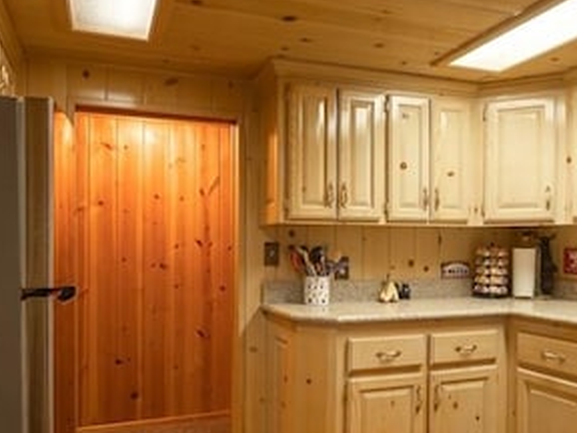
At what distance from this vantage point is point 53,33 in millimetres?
2339

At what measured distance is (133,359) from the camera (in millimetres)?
3652

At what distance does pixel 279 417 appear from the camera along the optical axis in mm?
2695

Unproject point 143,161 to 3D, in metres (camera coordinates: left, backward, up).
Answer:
(1.01, -3.73, 0.37)

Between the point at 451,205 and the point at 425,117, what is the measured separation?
1.64 ft

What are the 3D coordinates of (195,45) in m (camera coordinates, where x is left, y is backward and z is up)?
(0.43, -2.48, 0.77)

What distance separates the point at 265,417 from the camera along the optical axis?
112 inches

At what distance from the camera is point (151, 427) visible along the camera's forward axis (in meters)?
3.55

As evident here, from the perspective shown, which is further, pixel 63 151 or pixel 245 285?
pixel 245 285

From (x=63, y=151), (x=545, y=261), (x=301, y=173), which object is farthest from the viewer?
(x=545, y=261)

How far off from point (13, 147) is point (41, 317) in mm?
535

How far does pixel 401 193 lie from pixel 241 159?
873mm

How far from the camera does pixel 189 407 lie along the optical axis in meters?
3.77

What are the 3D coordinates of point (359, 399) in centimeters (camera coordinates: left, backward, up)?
(-32, -239, -84)

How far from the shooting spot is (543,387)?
247 cm

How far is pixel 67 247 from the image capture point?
7.04 feet

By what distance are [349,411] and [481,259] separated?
1.35 metres

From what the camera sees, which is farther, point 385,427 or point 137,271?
point 137,271

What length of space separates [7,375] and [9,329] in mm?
143

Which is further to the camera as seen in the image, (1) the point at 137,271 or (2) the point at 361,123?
(1) the point at 137,271

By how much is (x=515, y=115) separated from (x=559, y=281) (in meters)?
1.00

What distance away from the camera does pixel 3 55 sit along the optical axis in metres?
2.20

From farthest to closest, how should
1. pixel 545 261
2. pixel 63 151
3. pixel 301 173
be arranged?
pixel 545 261
pixel 301 173
pixel 63 151
